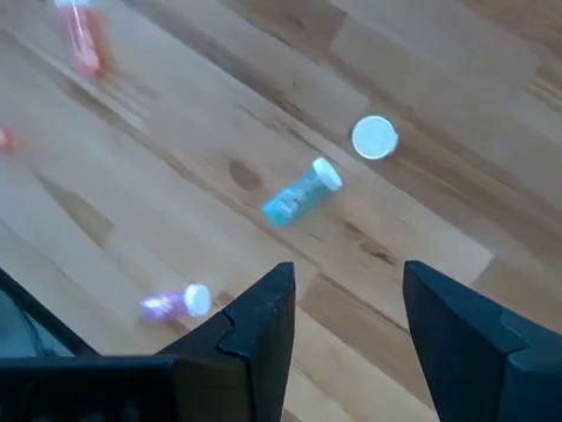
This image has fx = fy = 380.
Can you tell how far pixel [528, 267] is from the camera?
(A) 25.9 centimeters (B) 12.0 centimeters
(A)

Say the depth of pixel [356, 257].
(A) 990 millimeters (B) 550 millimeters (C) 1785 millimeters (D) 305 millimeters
(D)

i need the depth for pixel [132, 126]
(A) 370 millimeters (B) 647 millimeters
(A)

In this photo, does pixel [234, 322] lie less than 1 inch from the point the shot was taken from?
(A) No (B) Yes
(A)

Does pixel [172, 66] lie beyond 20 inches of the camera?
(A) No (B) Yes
(A)

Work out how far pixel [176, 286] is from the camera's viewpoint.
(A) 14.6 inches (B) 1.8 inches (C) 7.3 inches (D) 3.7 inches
(A)

